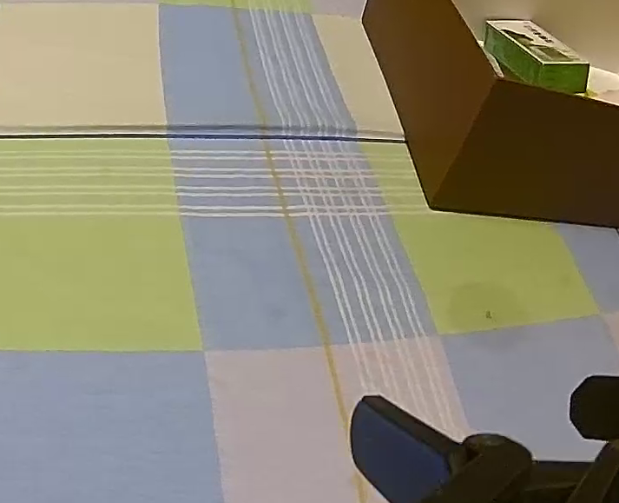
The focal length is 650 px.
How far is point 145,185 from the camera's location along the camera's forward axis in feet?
1.342

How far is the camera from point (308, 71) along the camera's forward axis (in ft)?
1.750

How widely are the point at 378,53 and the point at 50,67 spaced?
28.7 centimetres

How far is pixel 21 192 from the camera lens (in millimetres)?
378

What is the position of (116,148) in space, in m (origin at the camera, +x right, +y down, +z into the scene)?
(-0.129, -0.071, 0.423)

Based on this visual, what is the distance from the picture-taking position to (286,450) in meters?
0.320

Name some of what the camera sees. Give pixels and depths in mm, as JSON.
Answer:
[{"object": "checked tablecloth", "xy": [71, 180], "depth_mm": 395}]

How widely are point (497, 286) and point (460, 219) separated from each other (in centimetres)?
6.0

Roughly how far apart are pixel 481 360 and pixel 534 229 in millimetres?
142

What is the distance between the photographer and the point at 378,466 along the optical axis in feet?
0.407

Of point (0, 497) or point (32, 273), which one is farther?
point (32, 273)

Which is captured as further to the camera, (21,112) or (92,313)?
(21,112)

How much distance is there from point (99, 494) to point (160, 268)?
0.141 metres

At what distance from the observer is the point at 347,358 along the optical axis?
367mm

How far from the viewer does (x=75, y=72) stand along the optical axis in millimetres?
459

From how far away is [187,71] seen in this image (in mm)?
494

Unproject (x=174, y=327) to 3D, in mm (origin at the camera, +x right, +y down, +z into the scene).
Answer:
(-73, 41, 349)

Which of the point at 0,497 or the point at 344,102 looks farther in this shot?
the point at 344,102
